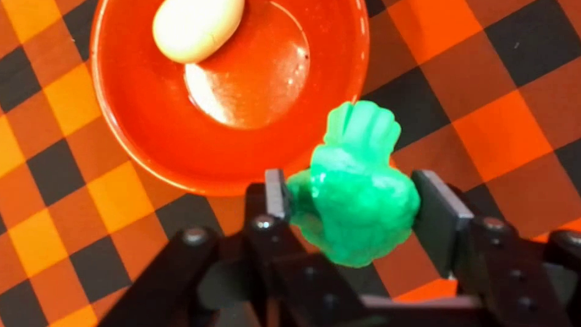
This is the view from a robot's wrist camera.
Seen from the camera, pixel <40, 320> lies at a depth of 34.5 centimetres.
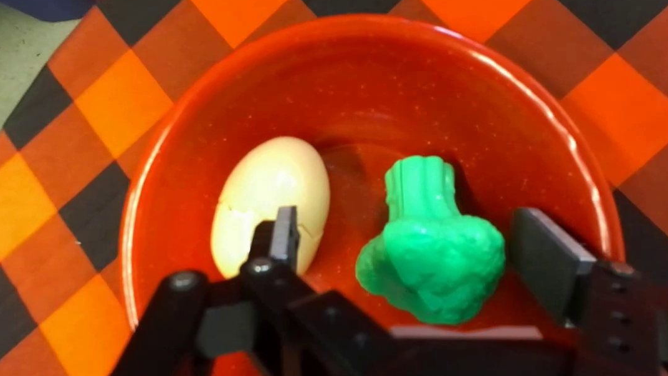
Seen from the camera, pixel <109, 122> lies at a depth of 22.8 centimetres.
